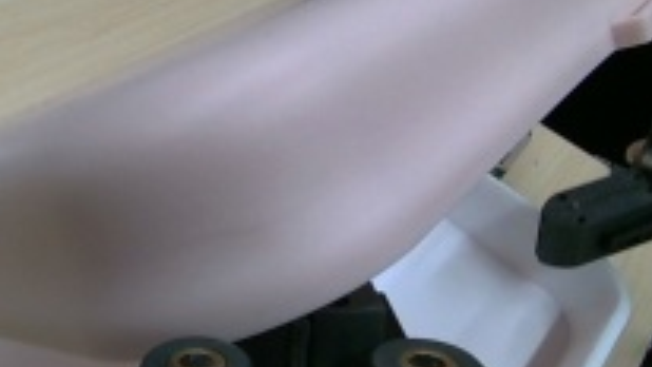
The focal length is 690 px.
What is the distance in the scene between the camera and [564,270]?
28.9cm

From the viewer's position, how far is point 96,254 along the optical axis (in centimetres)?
7.3

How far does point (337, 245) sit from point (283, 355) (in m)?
0.015

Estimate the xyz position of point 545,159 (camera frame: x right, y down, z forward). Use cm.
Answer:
(16.2, -1.7, 55.4)

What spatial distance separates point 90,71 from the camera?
45.8cm

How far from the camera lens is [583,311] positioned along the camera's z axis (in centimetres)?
28.5

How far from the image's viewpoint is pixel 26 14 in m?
0.479

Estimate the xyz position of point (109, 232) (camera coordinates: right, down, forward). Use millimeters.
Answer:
(-24, 5, 72)

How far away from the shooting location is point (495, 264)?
0.995 feet

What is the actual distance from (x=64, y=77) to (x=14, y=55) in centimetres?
3.9

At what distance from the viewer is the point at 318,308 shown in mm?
83

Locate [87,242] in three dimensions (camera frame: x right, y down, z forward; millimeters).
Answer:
(-26, 6, 73)

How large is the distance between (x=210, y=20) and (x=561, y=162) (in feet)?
0.958

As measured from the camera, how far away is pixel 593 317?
279 millimetres

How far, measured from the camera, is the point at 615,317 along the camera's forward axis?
0.265 meters
